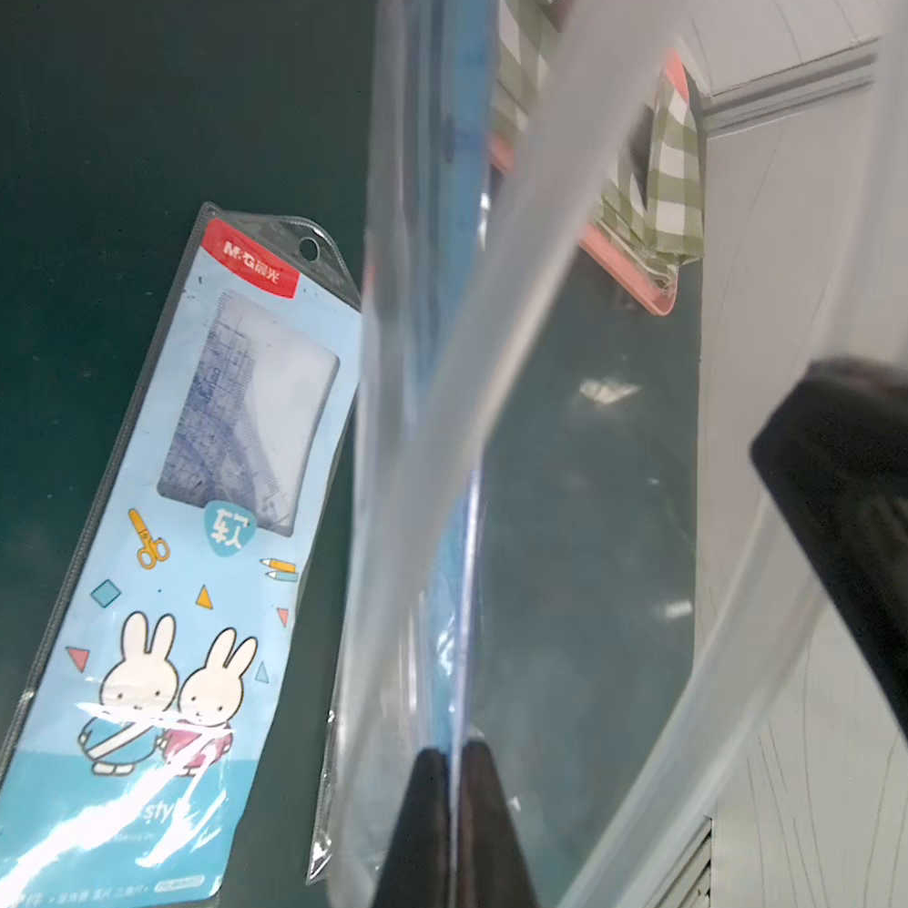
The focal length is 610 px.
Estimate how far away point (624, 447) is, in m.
0.49
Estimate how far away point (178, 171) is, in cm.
21.2
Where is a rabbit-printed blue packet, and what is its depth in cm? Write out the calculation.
Pixel: (124, 771)
Edge pixels: (70, 567), (289, 648)
Span in pixels = √((289 − 70)² + (648 − 567)²) = 233 px
Real span ≈ 8.0 cm
Depth = focal length × real span / span in pixels = 610 × 8.0 / 233 = 20.9 cm
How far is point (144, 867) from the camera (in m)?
0.20
